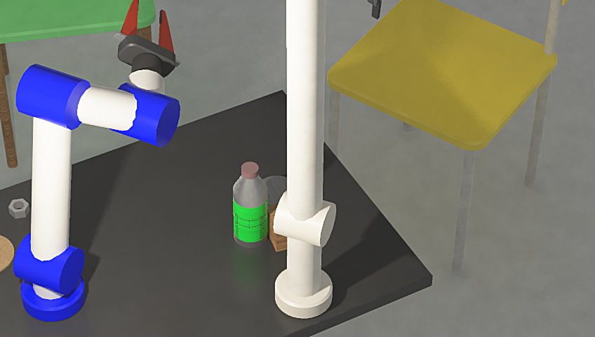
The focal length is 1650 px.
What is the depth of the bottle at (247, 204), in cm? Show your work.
Actual span ≈ 5.9 cm
Edge pixels: (233, 205), (266, 204)
Span in the image = √((266 − 233)² + (205 − 204)²) = 33 px
Distance from the camera = focal length × actual span / span in the image = 1650 × 5.9 / 33 = 295.0 cm
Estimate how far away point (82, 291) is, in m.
2.817
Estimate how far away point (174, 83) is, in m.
4.654
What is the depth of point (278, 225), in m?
2.696
